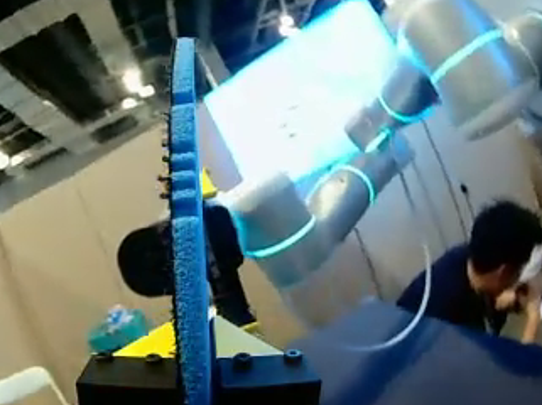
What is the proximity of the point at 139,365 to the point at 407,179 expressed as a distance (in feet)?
7.83

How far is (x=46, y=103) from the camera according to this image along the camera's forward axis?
474.9 cm

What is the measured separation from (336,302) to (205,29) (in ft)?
15.86

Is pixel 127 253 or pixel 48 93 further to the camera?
pixel 48 93

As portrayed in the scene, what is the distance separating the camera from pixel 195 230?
0.08m

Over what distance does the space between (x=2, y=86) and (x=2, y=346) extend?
3922mm

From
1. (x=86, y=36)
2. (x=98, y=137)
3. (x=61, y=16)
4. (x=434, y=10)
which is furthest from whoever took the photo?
(x=98, y=137)

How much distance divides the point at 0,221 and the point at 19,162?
4.41m

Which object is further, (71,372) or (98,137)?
(98,137)

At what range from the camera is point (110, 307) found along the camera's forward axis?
2227mm

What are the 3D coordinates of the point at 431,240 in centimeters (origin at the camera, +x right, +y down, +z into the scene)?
(110.6, 26.4, 226.3)

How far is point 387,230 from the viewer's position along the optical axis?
7.387 feet

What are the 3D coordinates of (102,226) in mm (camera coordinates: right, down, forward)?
(-1137, 178, 2232)

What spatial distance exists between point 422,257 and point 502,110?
2117mm

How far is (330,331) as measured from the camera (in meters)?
0.98

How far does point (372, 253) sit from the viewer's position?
224.9 cm

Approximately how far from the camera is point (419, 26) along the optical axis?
0.36 m

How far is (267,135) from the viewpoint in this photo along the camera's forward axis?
72.58 inches

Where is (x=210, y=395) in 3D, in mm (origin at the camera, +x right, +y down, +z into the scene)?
(-12, 44, 73)

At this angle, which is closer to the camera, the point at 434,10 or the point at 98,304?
the point at 434,10

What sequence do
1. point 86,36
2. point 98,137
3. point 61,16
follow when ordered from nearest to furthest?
point 61,16
point 86,36
point 98,137

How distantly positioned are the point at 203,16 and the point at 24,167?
447.5 cm

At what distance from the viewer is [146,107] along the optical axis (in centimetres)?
623.3
